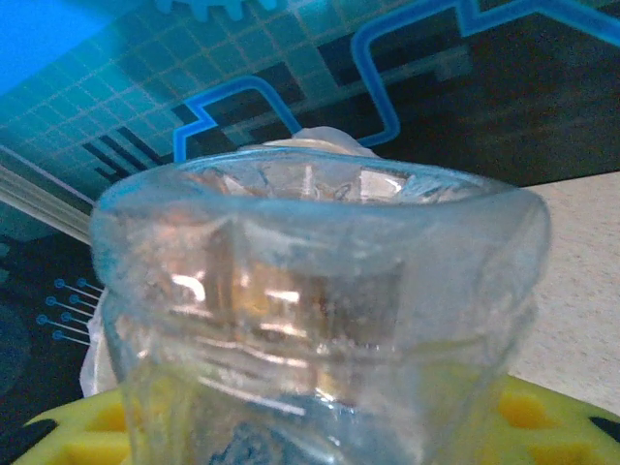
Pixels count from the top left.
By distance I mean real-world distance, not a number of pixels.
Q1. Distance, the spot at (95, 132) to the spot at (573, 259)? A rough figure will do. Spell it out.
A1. Six hundred fifty-three millimetres

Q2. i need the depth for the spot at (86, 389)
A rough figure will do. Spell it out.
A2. Two hundred eighty millimetres

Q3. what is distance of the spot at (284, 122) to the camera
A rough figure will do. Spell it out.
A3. Four hundred seventy-seven millimetres

